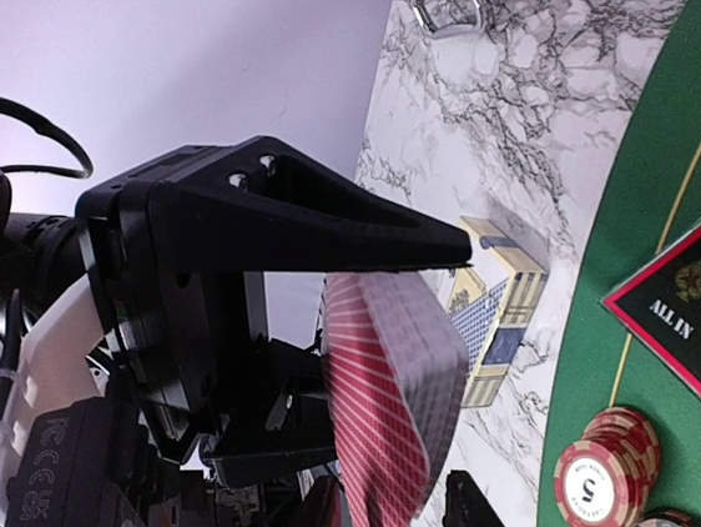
[INFO] fingertip-to-black triangular marker @ (680, 304) lateral offset (centimeters): right by 9
[INFO] up/down move to align with the black triangular marker @ (680, 304) (tool frame) (centimeters): up by 3
[INFO] viewer distance to the black triangular marker @ (680, 304) (centimeters): 12
